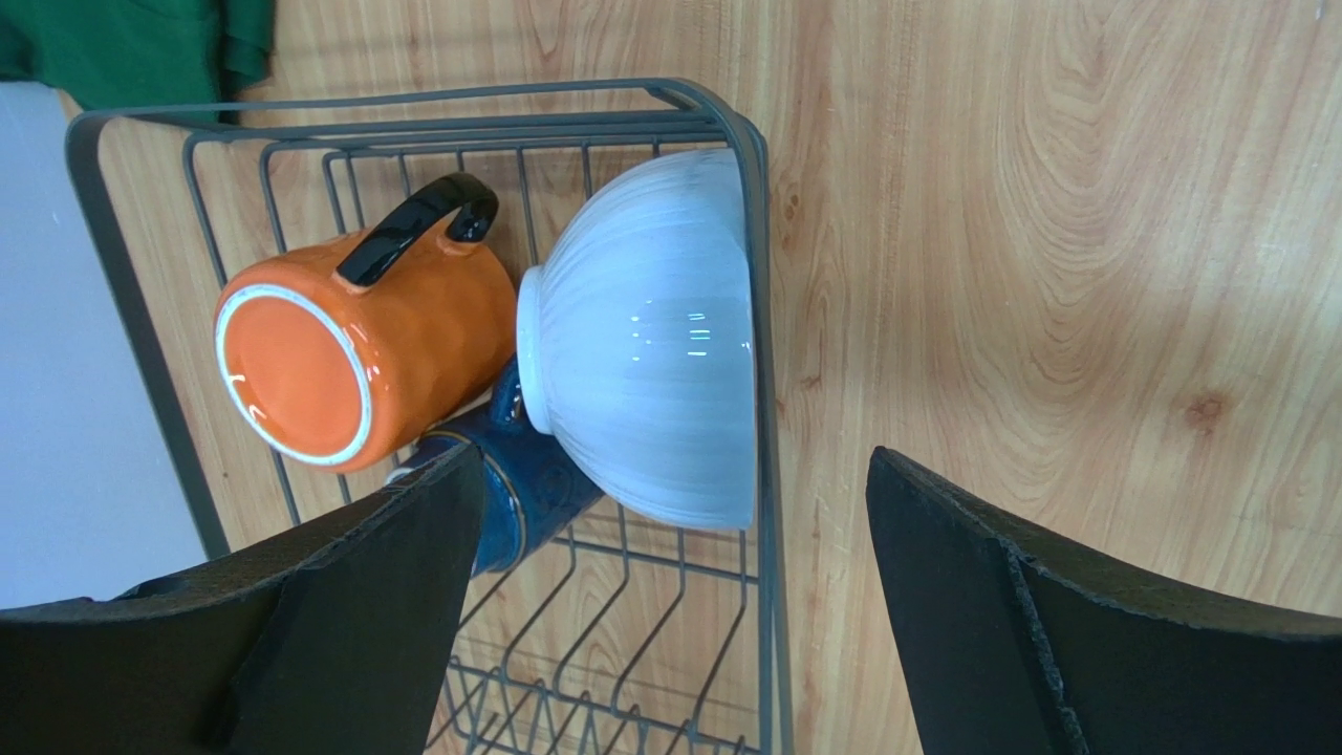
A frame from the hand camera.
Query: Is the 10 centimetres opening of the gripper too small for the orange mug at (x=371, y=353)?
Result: no
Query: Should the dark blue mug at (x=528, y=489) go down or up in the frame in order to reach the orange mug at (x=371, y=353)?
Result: up
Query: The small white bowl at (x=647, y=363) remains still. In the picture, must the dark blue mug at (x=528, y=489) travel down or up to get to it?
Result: up
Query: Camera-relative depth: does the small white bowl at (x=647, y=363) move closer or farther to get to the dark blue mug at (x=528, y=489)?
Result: farther
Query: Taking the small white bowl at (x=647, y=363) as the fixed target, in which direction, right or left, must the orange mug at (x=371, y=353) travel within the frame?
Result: right
